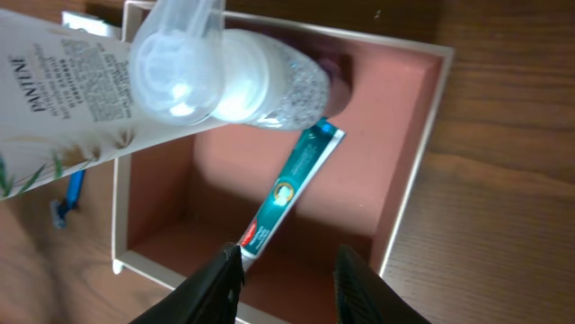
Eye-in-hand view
Which way should the end effector shift to line up with the toothpaste tube @ [320, 139], left or right? Reply in plain English.
Looks like right.
Which way should the end effector shift to line up with the container @ [192, 184], left or right? Reply in plain English.
Looks like left.
How much further along its pointing direction must the tool tip go to reach the level of the container @ [192, 184]? Reply in plain English.
19.0 centimetres.
How far past the fingertips, in the pointing direction, is the toothpaste tube @ [320, 139]? Reply in plain English.
15.3 centimetres along the approach axis.
